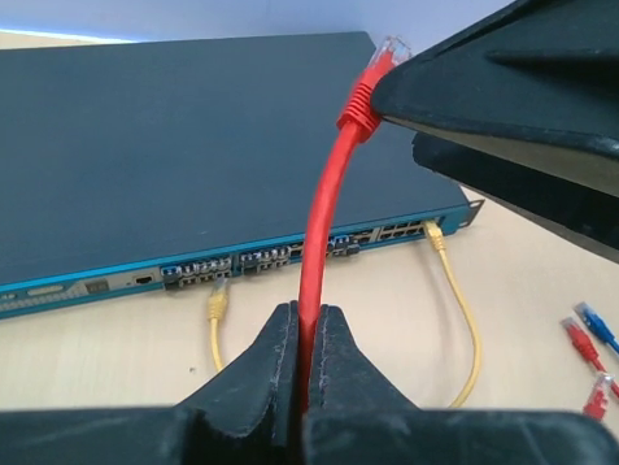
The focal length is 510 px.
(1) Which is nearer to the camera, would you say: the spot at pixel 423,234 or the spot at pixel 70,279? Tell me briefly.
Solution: The spot at pixel 70,279, I think.
